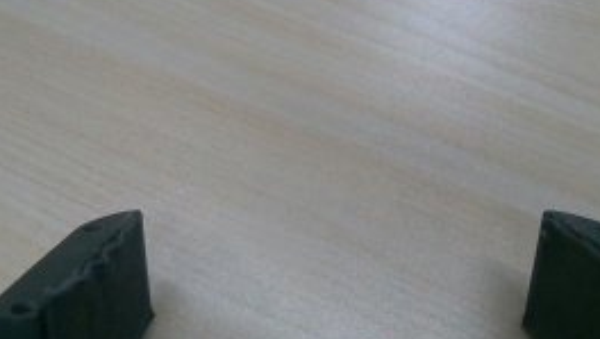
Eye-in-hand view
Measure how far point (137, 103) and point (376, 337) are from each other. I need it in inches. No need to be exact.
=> My estimate is 3 in.
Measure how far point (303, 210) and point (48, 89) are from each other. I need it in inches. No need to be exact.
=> My estimate is 3 in.
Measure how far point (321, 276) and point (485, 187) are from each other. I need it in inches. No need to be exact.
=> My estimate is 2 in.
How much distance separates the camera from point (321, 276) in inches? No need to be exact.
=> Roughly 4 in.
